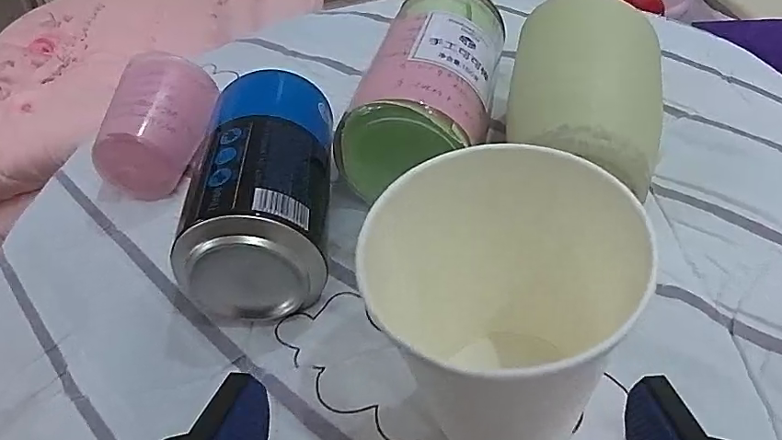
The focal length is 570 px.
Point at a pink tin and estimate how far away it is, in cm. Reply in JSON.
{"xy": [428, 95], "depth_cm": 23.3}
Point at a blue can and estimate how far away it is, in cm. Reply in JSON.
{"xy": [262, 205], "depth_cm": 20.2}
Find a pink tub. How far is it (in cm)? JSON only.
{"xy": [152, 132], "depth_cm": 27.4}
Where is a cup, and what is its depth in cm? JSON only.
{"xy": [506, 306], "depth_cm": 18.6}
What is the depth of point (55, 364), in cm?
22.1
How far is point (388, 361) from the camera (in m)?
0.213
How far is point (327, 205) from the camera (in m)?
0.243
